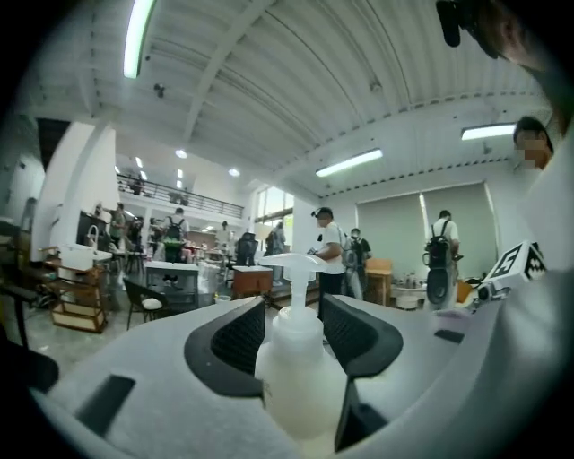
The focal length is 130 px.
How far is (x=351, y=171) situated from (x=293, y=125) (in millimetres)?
1730

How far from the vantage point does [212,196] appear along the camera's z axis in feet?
21.697

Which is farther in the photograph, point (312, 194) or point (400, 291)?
point (312, 194)

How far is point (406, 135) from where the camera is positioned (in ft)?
5.035

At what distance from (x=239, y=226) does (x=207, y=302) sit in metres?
5.971

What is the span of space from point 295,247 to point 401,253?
11.151 feet

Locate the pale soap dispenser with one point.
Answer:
[295,368]

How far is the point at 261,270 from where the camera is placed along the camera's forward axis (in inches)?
89.70

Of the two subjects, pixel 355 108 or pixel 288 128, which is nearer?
pixel 355 108

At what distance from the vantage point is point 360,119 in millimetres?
1516

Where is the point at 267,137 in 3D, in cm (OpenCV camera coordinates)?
(-43.0, -156.0, 202.6)

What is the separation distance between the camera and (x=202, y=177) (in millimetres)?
6093

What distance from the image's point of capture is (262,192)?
6.642 meters

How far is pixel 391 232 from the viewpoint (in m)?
3.024

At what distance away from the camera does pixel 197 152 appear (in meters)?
1.919

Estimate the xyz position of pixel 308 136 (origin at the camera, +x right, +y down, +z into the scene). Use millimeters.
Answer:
(260, -1528, 1973)

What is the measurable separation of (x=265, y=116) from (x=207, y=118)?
906 millimetres

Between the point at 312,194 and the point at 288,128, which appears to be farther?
the point at 312,194
